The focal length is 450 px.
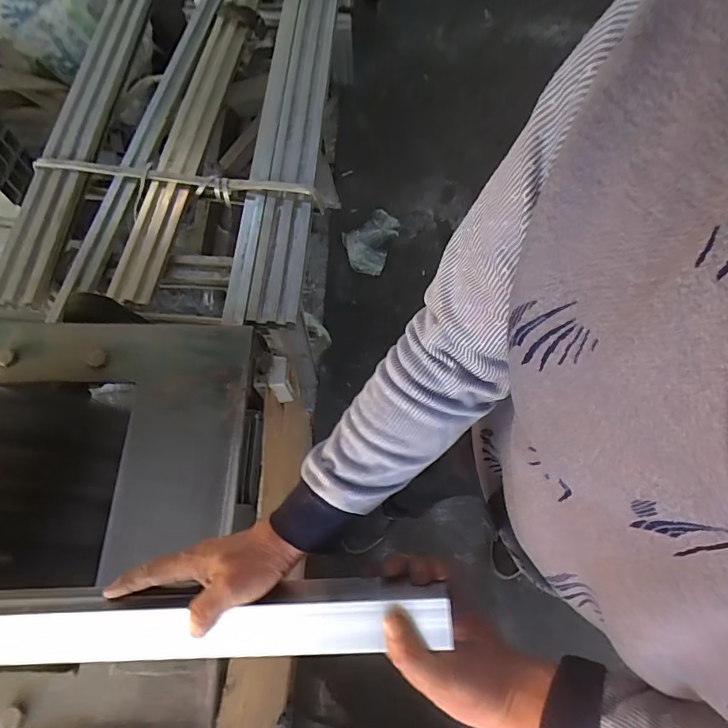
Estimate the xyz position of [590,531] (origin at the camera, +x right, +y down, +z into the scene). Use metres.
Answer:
(0.154, 0.114, 0.310)

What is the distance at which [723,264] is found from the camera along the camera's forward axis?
0.552ft

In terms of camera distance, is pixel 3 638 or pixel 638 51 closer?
pixel 638 51

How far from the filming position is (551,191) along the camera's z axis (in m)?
0.21

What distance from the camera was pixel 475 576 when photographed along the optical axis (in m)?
1.27

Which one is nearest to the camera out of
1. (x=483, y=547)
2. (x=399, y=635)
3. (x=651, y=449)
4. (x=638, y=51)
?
(x=638, y=51)

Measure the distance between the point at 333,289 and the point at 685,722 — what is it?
1.34 metres

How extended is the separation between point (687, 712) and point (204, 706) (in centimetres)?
46.1

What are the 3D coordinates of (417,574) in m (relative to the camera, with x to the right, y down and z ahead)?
(0.049, 0.194, 0.418)

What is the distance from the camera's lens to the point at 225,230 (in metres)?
1.47

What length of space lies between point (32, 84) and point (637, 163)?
85.14 inches

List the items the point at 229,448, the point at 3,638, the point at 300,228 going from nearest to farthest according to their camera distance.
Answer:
the point at 3,638
the point at 229,448
the point at 300,228

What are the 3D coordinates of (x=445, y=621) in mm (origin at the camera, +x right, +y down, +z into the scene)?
(66, 210, 371)

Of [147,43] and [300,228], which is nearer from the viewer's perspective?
[300,228]

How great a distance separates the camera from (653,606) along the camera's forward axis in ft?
0.84

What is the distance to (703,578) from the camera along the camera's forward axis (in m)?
0.22

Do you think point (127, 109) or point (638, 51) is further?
point (127, 109)

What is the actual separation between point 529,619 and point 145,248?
135.4cm

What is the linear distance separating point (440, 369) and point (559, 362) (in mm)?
149

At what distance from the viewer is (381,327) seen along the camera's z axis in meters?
1.55

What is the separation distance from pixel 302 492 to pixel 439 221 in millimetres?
1400

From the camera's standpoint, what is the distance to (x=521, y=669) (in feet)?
1.24

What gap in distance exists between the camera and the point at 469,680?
0.37 m
